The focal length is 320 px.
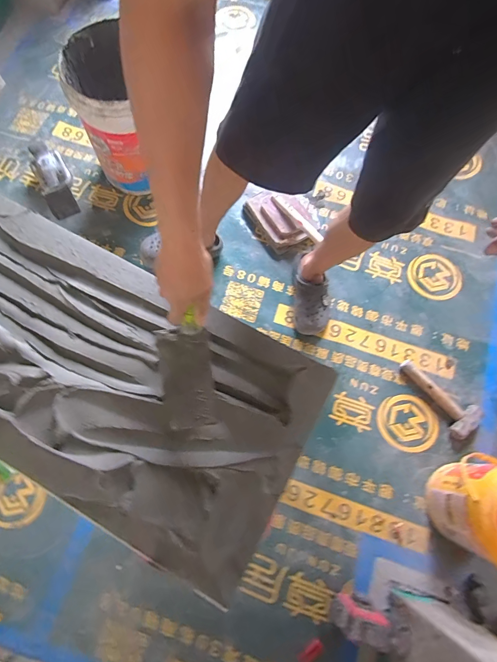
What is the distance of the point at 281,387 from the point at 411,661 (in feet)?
2.26

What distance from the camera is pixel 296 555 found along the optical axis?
0.85 m

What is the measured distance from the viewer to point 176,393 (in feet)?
1.87

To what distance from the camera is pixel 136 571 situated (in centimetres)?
80.5

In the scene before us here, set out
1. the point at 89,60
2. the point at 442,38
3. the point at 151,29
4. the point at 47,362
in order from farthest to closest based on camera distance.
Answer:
the point at 89,60 → the point at 47,362 → the point at 442,38 → the point at 151,29

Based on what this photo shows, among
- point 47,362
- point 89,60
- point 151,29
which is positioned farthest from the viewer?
point 89,60

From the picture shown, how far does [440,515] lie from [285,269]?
0.80 metres

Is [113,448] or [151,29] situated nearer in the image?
[151,29]

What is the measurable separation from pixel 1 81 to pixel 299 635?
6.741ft

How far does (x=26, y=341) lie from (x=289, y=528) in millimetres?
805

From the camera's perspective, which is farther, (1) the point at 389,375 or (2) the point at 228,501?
(1) the point at 389,375

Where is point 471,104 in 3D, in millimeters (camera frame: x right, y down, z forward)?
(304, -317, 526)

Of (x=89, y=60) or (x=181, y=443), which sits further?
(x=89, y=60)

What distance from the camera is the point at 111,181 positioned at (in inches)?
42.27

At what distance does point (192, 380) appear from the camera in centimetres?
58.1

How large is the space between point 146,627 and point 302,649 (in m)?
0.39

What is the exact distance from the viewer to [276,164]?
2.098ft

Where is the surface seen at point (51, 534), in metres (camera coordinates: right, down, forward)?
(-0.555, 0.569, 0.801)

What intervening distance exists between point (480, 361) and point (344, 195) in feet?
2.23

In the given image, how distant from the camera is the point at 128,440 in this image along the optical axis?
534 mm

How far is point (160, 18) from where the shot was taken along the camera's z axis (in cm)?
26.2

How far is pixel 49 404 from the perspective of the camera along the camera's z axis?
535 millimetres

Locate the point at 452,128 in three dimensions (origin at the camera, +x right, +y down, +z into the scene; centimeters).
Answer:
(29.2, -29.8, 54.9)
